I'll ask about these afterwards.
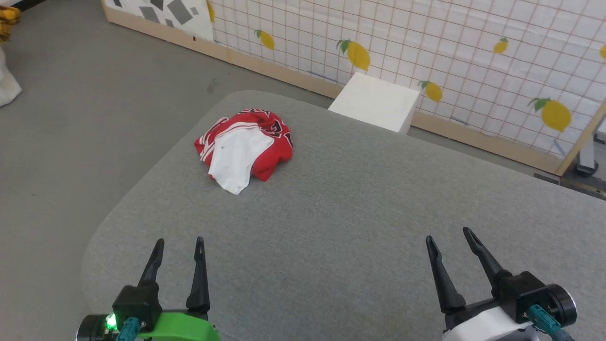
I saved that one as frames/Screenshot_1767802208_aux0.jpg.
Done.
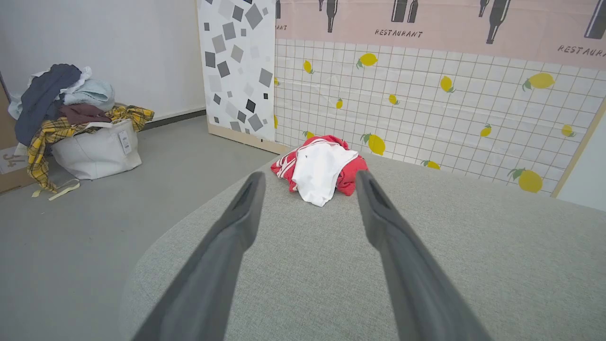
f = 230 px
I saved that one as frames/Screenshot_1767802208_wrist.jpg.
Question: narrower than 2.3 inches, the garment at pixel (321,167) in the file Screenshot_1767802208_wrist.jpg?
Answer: No

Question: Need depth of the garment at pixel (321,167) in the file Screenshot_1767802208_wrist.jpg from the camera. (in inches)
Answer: 15.5 inches

